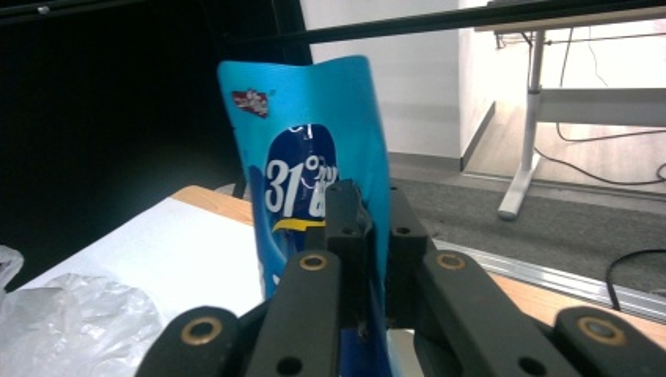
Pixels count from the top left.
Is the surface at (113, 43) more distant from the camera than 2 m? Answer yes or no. no
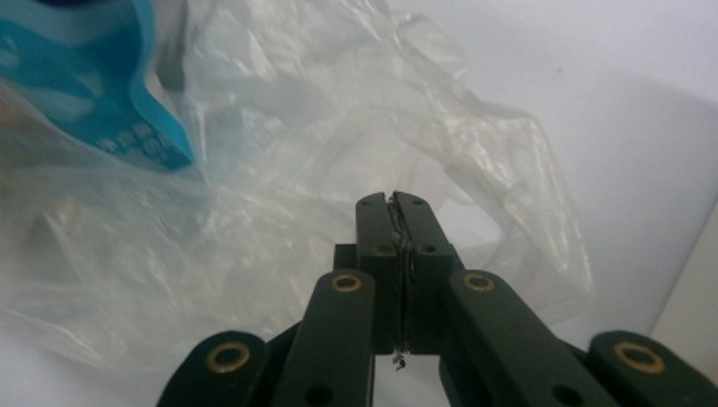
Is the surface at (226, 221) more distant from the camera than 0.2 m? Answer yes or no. no
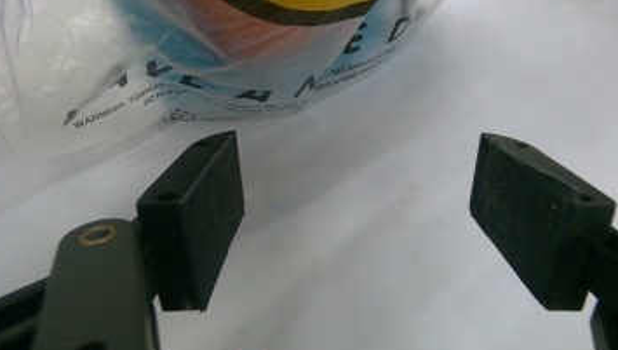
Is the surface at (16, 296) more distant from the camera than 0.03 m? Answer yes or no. yes
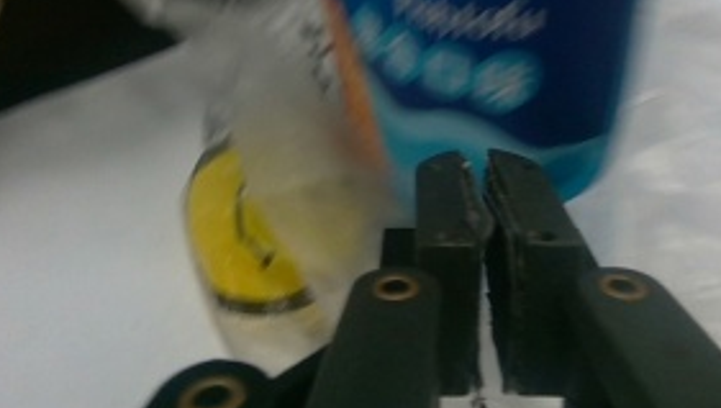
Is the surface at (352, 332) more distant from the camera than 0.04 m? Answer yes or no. yes
